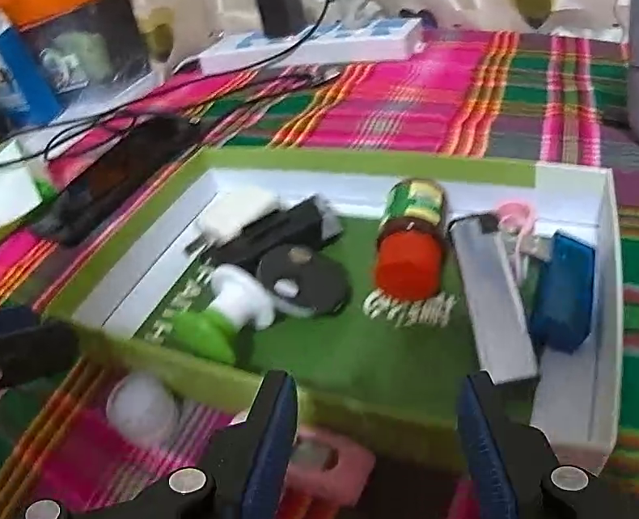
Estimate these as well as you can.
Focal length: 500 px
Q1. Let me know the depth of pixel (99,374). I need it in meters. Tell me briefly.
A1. Pixel (99,374) has a depth from the camera of 0.226 m.

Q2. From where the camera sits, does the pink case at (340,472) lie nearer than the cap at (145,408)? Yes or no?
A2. Yes.

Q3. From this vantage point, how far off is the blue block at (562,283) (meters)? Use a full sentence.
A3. From the viewpoint of this photo, the blue block at (562,283) is 0.182 m away.

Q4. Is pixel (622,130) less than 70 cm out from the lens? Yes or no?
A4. Yes.

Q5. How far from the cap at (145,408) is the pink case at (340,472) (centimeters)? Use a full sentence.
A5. The vector from the pink case at (340,472) to the cap at (145,408) has a length of 8.3 cm.

